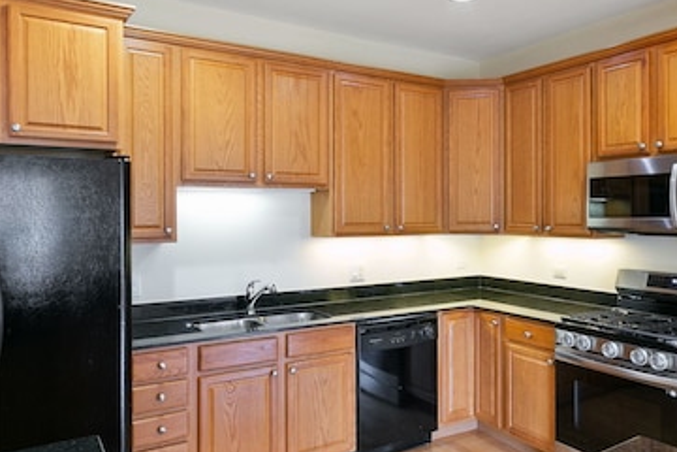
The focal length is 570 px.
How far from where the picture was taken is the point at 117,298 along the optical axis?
2.53m

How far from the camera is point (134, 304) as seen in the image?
3.41 meters

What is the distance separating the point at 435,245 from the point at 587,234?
4.31 feet

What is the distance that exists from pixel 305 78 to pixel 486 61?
1.74 meters

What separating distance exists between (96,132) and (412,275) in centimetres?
242

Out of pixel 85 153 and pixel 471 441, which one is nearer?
pixel 85 153

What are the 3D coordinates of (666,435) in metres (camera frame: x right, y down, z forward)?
(1.57, 1.00, 2.56)

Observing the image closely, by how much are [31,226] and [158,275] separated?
3.70 ft

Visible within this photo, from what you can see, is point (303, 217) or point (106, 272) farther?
point (303, 217)

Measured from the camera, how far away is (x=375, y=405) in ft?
11.5

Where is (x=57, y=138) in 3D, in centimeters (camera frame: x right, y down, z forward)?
(-117, -38, 262)

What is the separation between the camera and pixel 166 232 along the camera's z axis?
3.19 metres

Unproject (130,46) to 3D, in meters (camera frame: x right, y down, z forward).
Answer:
(-1.05, -0.94, 3.12)

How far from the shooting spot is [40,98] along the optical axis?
8.52 ft

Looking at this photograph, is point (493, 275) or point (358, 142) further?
point (493, 275)

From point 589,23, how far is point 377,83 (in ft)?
4.77

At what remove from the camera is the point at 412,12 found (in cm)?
342

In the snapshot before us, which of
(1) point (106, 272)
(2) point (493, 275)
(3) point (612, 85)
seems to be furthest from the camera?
(2) point (493, 275)

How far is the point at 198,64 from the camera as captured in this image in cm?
327

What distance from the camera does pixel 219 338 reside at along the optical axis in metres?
3.09

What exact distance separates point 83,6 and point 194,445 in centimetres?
214

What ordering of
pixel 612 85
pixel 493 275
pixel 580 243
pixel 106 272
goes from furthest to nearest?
pixel 493 275
pixel 580 243
pixel 612 85
pixel 106 272

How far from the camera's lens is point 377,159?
12.5 ft
